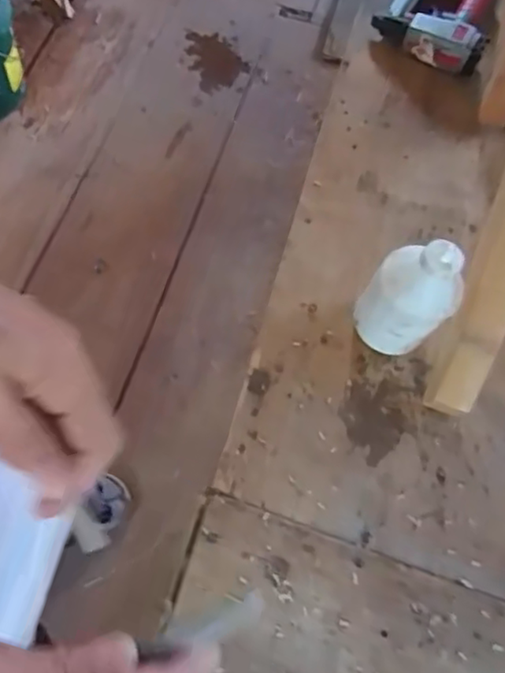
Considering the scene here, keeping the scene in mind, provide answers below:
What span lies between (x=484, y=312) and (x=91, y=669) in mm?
454

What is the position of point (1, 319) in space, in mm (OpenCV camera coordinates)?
(-113, -9, 272)

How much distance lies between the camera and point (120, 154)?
5.484 ft

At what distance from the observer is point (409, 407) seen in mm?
670

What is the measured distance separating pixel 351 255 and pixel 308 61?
4.203 feet

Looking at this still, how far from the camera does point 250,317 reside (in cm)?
149.8

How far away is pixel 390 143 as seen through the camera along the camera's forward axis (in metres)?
0.782

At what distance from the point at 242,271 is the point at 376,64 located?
0.781 m

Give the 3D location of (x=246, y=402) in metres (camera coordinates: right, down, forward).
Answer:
(-0.010, 0.058, 0.649)

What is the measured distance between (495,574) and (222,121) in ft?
4.461

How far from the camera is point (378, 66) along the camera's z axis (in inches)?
32.04

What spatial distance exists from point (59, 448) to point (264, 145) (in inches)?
58.30

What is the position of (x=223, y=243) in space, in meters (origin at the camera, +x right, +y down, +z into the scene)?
(-0.079, -0.247, 1.577)

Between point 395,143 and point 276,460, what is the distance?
0.417 m

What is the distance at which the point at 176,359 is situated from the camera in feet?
4.695

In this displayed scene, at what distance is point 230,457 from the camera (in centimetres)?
62.8

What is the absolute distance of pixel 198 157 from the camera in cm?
164.9

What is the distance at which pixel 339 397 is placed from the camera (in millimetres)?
661
